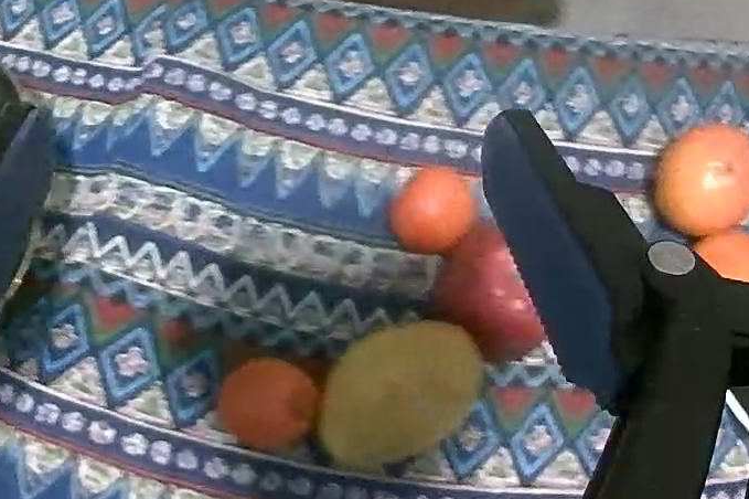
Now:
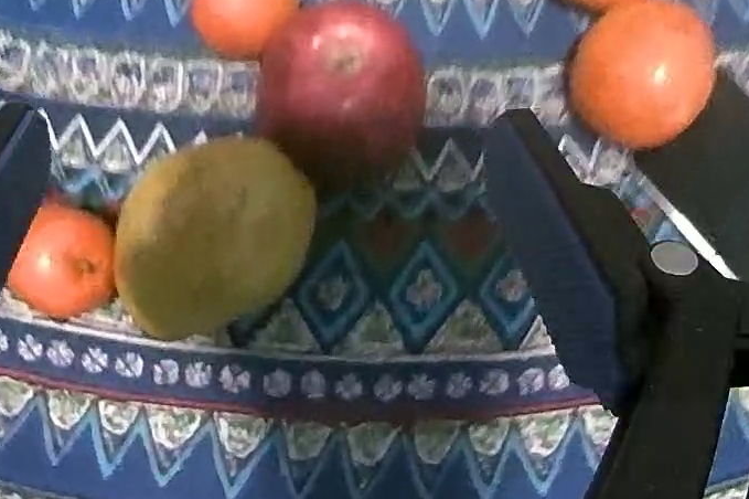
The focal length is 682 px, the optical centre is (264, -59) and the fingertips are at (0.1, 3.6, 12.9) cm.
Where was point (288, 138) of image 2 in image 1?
[471, 326]
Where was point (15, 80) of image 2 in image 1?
[226, 246]
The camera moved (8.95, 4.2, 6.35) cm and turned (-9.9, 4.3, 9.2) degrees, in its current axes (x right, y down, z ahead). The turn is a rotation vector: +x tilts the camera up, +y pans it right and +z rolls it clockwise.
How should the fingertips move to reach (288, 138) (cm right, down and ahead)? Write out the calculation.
Match in image 1: (471, 326)
Lens distortion: too large to triangulate
Estimated depth ~ 24.7 cm
Right of the camera ~ 0.9 cm
Down from the camera ~ 7.3 cm
Offset = (right, down, depth) - fingertips = (0.9, 7.3, 24.7) - (0.1, 3.6, 12.9) = (0.8, 3.7, 11.8) cm
Is that point where the fingertips would close? no
